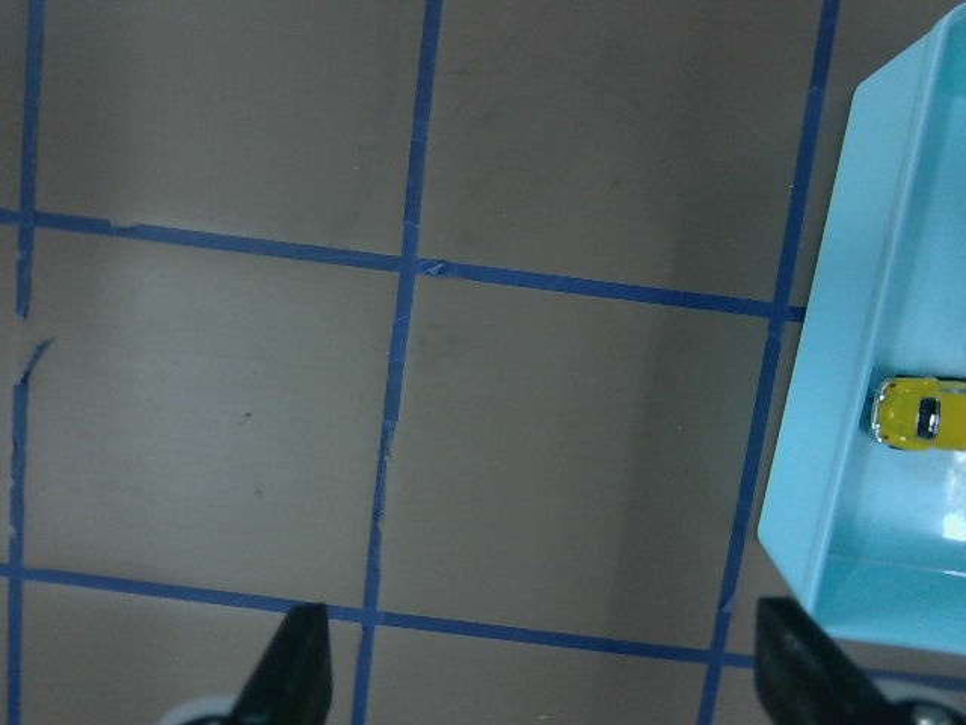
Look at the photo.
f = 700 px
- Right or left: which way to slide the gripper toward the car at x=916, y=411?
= right
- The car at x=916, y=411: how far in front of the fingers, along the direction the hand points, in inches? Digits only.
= 10.3
